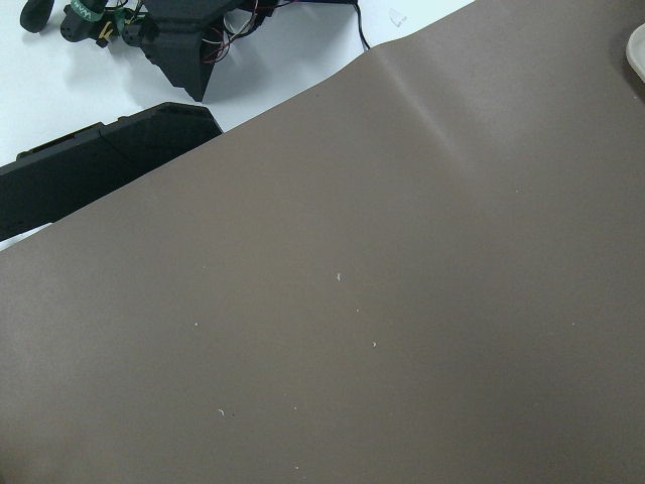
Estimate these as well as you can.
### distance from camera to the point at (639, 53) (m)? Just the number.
0.47

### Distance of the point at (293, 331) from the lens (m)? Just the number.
0.44

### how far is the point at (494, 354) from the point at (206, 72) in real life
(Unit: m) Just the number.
0.50

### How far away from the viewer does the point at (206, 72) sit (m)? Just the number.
0.63

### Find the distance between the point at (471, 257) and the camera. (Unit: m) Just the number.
0.44

